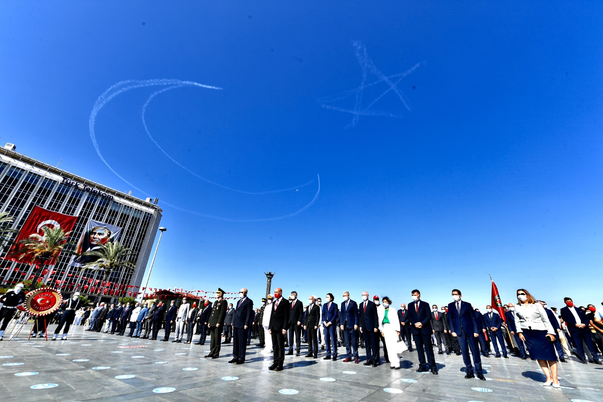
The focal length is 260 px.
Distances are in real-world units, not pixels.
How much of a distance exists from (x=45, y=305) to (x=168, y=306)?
94.7 feet

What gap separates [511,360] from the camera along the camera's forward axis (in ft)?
32.6

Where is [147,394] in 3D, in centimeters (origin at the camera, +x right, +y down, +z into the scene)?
(-229, 287, 388)

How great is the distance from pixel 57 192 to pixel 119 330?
63200mm

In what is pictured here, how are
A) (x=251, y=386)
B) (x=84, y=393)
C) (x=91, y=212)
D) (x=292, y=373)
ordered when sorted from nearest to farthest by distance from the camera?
(x=84, y=393) → (x=251, y=386) → (x=292, y=373) → (x=91, y=212)

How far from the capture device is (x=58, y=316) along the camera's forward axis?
59.2 feet

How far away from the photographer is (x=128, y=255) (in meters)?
66.4

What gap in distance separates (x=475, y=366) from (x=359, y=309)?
132 inches

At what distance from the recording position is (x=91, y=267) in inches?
1919

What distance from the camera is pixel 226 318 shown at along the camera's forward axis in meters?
8.50

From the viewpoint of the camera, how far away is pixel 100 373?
5109 mm

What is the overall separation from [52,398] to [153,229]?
8059cm

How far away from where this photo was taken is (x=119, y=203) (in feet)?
227

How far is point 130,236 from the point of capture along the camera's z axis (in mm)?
68125

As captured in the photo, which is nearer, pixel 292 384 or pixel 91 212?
pixel 292 384

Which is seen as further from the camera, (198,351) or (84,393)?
(198,351)

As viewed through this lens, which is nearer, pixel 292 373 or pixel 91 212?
pixel 292 373

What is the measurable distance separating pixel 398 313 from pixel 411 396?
592 centimetres

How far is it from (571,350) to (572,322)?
582cm

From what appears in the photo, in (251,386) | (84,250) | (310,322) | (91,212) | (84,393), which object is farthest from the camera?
(91,212)

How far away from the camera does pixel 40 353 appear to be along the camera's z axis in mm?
7223

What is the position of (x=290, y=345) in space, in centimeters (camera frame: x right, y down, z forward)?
(-44, 559, 1007)

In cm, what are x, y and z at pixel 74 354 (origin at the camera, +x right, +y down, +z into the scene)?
(-652, 441, 752)
